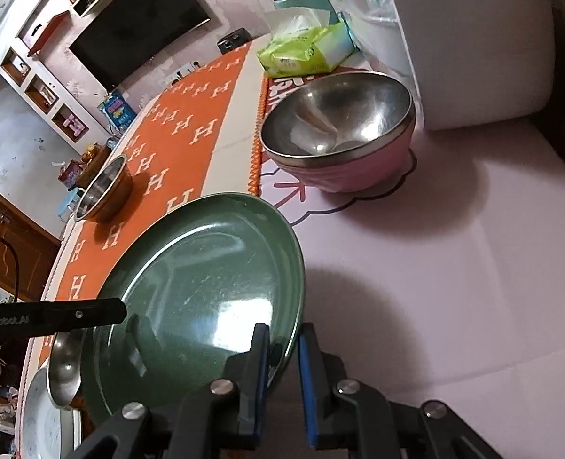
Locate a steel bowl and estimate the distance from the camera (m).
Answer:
(338, 125), 0.232 m

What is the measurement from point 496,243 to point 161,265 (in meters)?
0.237

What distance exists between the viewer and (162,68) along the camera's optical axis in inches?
75.46

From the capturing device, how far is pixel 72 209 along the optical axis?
196.6 centimetres

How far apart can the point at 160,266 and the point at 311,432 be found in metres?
0.171

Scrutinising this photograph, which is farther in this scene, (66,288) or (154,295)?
(66,288)

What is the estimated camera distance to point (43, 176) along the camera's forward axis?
2.758 meters

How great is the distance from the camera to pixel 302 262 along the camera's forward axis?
0.426 ft

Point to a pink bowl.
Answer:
(347, 172)

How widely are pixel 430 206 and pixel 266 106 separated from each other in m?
0.298

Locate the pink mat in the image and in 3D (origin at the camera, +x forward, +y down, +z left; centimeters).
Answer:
(446, 308), at (14.7, 4.5, -9.8)

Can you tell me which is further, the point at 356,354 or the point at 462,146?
the point at 462,146

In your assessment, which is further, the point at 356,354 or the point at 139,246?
the point at 139,246

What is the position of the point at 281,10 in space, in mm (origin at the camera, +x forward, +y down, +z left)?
(371, -362, 1)

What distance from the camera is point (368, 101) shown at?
209 millimetres

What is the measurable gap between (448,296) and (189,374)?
0.158 meters

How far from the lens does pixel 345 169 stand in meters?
0.178

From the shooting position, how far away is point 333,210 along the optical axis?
229mm

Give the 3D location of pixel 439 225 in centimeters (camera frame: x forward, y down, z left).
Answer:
(17.9, -0.5, -10.9)

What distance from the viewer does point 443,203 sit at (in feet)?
0.612
